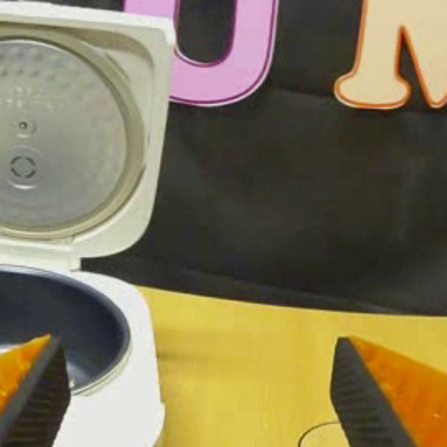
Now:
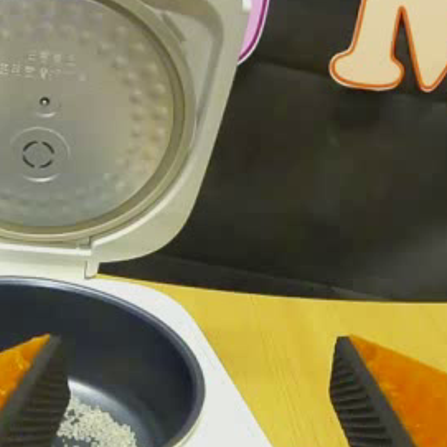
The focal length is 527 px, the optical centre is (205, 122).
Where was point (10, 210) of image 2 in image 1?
[6, 212]
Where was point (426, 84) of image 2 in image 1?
[435, 101]
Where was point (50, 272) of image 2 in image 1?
[32, 263]
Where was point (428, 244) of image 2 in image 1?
out of view
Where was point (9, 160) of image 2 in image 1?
[1, 172]
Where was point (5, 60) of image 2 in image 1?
out of view
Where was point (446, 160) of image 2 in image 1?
out of view
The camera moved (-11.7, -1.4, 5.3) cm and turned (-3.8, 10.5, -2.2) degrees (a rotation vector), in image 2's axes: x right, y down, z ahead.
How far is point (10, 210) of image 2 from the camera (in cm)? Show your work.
In image 1: (6, 212)
Lens distortion: too large to triangulate
Depth ≈ 34.6 cm
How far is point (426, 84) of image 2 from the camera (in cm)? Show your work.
In image 1: (435, 101)
Lens distortion: too large to triangulate
Depth ≈ 71.4 cm
